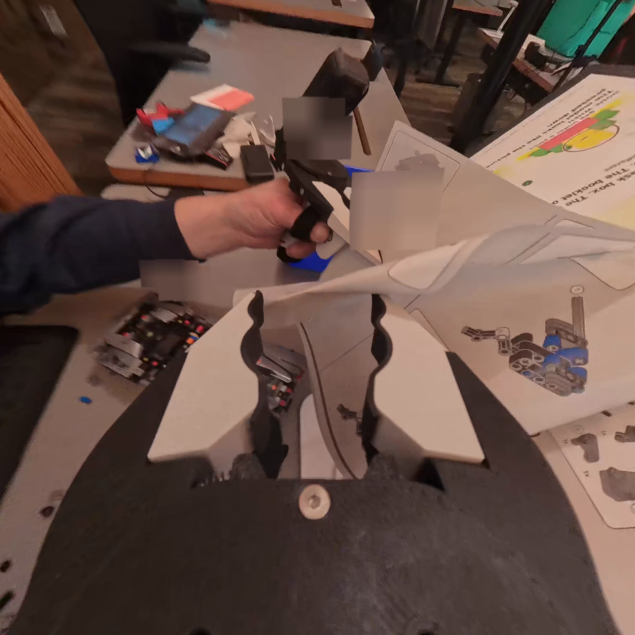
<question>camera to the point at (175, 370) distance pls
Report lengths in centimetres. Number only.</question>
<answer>8</answer>
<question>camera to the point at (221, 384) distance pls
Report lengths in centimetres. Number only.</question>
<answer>8</answer>
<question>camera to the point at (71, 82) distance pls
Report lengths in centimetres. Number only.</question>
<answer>227</answer>
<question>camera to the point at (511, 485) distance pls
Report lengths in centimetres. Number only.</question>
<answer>6</answer>
